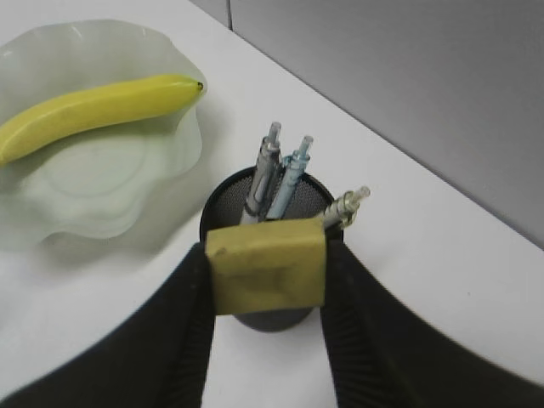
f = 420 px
Operator: What's the distance between the surface at (436, 85) and the yellowish rectangular eraser at pixel (269, 266)? No need to be exact.
Robot: about 243 millimeters
Operator: Estimate the distance from the camera to the yellowish rectangular eraser at pixel (269, 266). No need to be exact.
Robot: about 109 millimeters
Operator: In terms of depth, which comes first from the camera: the surface at (98, 67) or the surface at (457, 133)?
Robot: the surface at (457, 133)
Operator: Depth to the surface at (457, 218), please. No need to be exact.
Robot: about 335 millimeters
Operator: Give me the depth of the surface at (215, 109). No need to be exact.
Robot: about 393 millimeters
Operator: Give the depth of the surface at (73, 57) relative to the camera. No need to be exact.
Robot: about 376 millimeters
Operator: Tell me how far it is between the surface at (98, 67) and the surface at (215, 109). No need to be exact.
Robot: about 112 millimeters
Operator: Let me know the depth of the surface at (242, 133). No need to be exact.
Robot: about 379 millimeters
